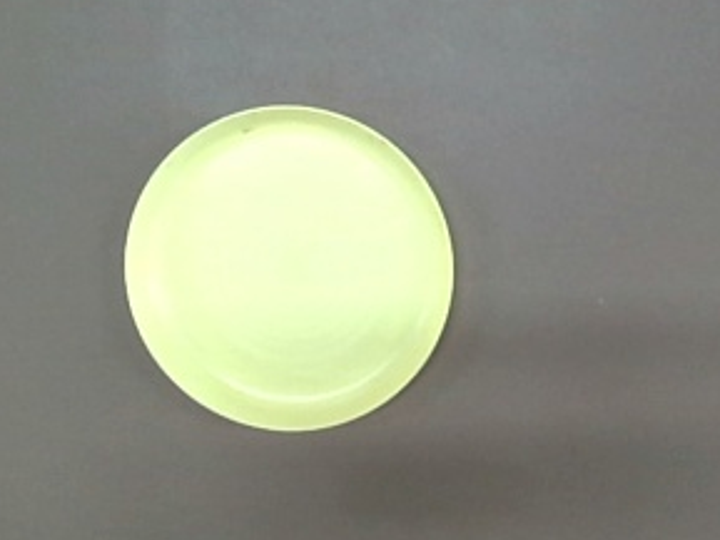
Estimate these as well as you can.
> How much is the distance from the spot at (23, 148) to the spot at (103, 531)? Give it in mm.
233 mm
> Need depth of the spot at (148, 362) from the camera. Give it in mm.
581 mm
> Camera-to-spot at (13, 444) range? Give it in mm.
593 mm
